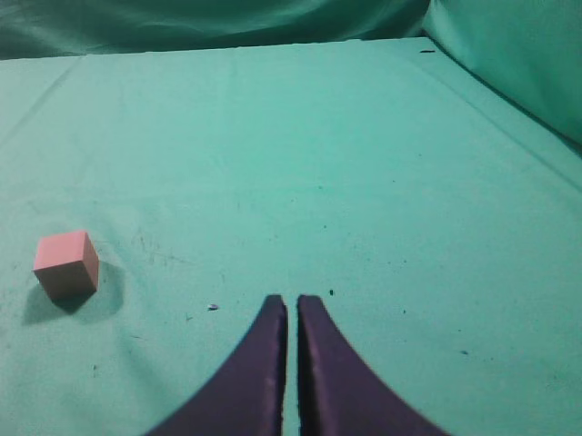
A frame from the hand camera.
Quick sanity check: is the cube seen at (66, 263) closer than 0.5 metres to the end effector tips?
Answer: Yes.
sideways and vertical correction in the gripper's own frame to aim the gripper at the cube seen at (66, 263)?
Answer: Left: 0.138 metres, down: 0.080 metres.
